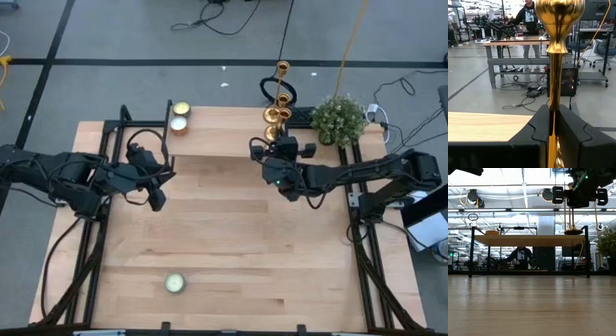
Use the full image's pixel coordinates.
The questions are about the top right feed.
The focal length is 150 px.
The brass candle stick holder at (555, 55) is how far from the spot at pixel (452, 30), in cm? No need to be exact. Straight line: 643 cm.
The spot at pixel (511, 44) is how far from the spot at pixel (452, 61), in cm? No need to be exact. Straight line: 311 cm.
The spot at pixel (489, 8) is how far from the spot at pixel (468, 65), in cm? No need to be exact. Straight line: 238 cm.
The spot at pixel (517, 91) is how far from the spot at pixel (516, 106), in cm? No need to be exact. Straight line: 48 cm.
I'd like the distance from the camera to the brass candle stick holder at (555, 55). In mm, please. It's about 85 mm away.
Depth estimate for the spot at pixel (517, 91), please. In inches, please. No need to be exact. Looks like 104 in.
